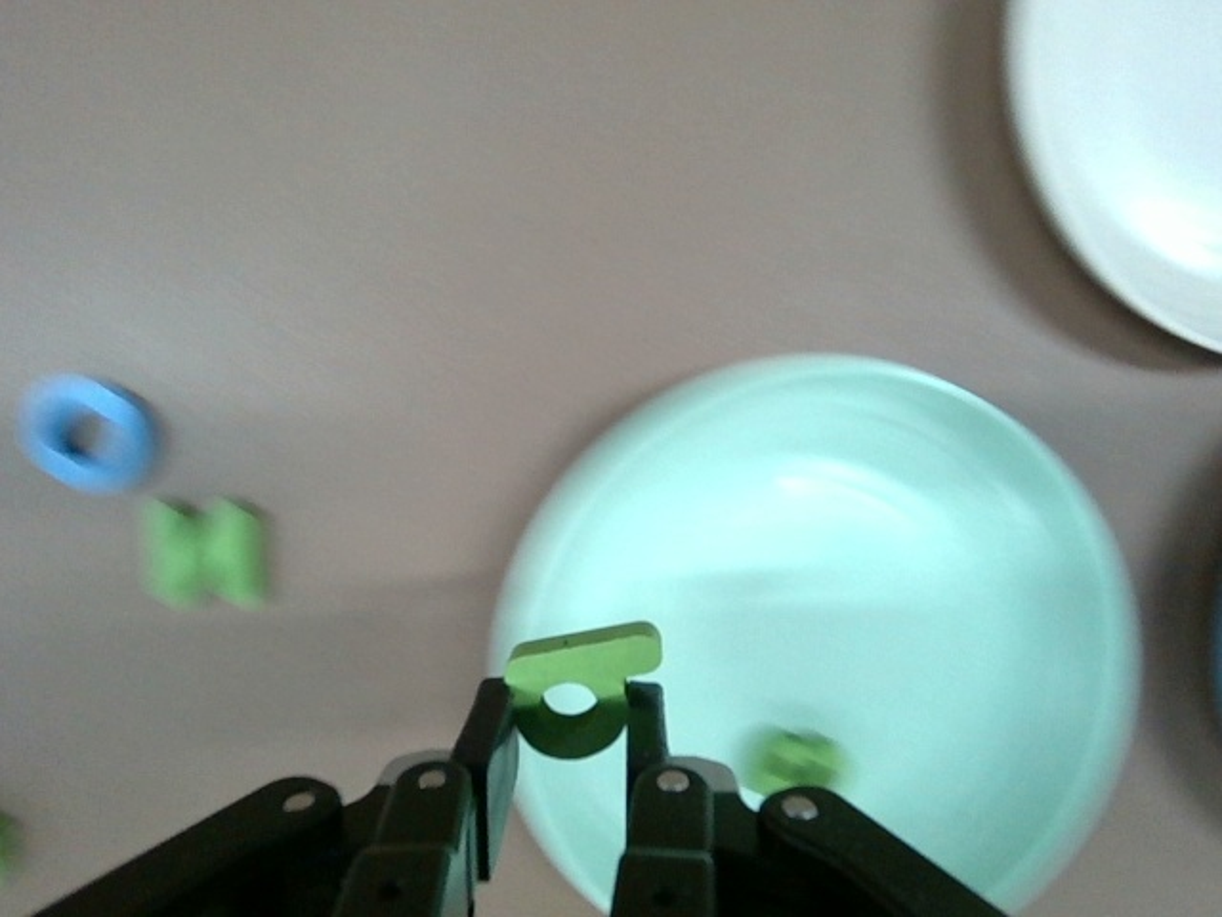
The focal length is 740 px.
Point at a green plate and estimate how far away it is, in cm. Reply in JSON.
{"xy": [863, 562], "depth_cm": 24.5}
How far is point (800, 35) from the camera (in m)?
0.235
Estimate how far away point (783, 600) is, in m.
0.245
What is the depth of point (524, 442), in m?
0.240
